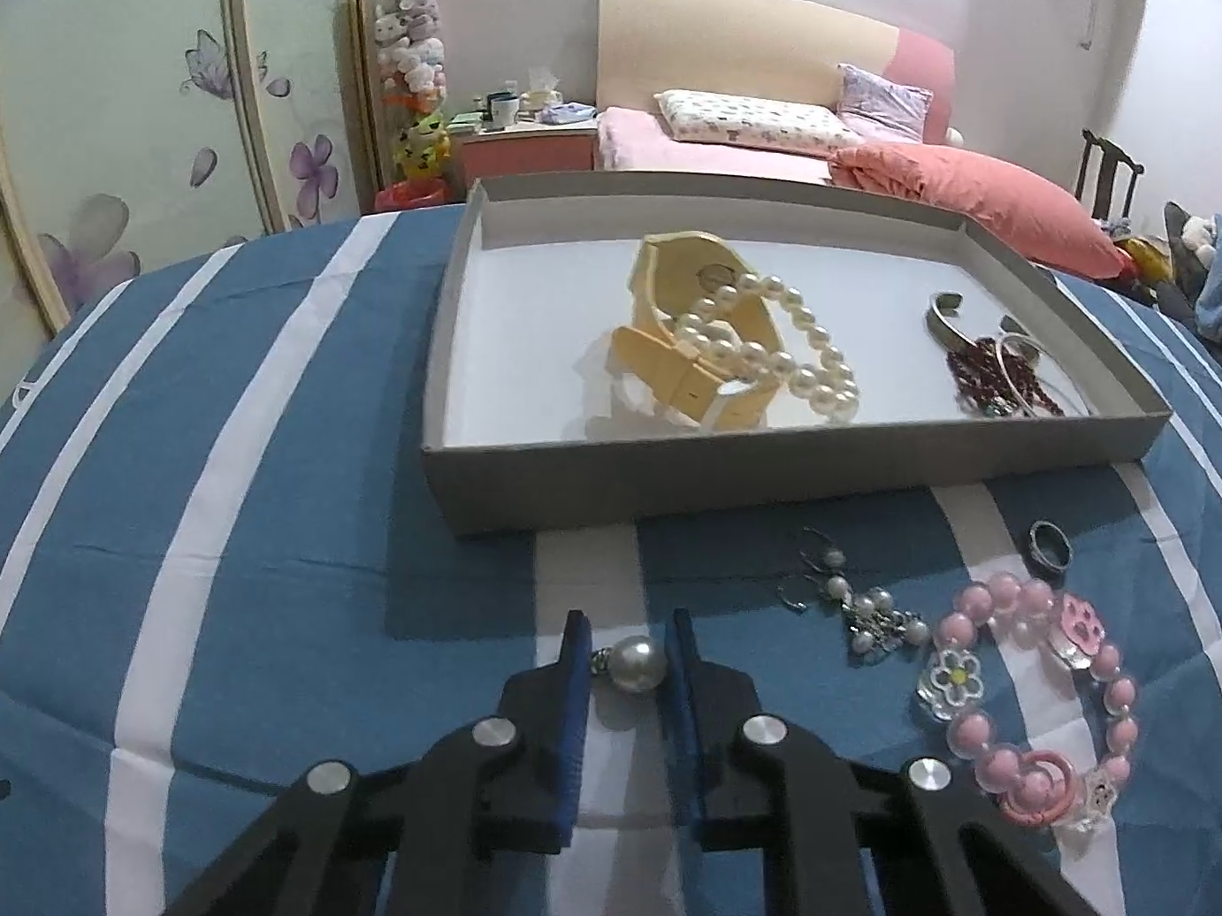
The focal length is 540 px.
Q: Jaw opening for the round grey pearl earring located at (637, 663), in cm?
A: 1.3 centimeters
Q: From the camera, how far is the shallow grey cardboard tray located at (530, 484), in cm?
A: 12.9 centimeters
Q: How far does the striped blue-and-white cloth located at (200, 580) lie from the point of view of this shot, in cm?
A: 12.8 centimeters
